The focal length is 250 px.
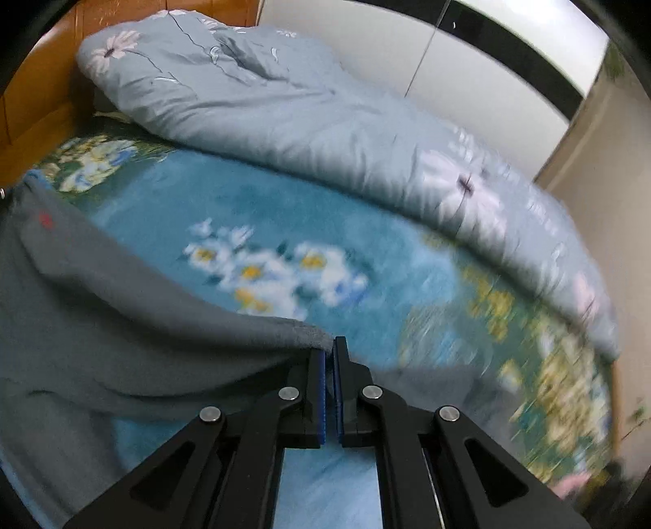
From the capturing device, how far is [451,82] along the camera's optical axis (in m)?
0.954

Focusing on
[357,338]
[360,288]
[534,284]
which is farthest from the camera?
[534,284]

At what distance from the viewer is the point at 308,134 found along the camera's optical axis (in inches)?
15.27

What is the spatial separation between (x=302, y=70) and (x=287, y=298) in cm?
84.5

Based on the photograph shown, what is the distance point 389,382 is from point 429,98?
1.550 m

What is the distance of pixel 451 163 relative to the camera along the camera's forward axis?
1.411 feet

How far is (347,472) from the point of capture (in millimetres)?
178

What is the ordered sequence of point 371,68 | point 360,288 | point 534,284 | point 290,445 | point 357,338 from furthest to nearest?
point 371,68
point 534,284
point 360,288
point 357,338
point 290,445

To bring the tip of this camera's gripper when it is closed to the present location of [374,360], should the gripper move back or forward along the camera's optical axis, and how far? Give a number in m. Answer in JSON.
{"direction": "forward", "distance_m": 0.123}

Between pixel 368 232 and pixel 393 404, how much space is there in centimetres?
31.3

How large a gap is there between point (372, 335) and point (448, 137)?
73.2 centimetres

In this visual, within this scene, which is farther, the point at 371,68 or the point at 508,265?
the point at 371,68

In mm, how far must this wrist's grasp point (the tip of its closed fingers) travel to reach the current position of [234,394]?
89

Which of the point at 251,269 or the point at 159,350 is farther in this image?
the point at 251,269

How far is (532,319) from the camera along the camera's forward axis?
0.354 meters

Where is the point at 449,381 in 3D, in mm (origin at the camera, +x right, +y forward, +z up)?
(145, 247, -118)

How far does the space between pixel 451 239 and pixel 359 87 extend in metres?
0.813

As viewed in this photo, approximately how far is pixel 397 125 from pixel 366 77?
102.4 centimetres

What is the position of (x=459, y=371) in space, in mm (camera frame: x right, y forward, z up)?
(164, 259, -112)

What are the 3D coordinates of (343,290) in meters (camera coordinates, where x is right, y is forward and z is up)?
(0.022, 0.294, -0.013)

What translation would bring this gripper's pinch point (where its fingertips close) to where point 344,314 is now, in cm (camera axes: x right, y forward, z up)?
(2.1, 14.7, -0.2)

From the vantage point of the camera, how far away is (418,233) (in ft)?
1.276

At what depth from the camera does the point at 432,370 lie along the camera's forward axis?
0.832 ft

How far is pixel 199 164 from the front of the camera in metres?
0.369

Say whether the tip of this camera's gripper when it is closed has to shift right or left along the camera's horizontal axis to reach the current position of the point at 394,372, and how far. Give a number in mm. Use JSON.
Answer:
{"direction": "right", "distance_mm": 73}

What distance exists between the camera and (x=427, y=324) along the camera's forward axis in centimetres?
29.4
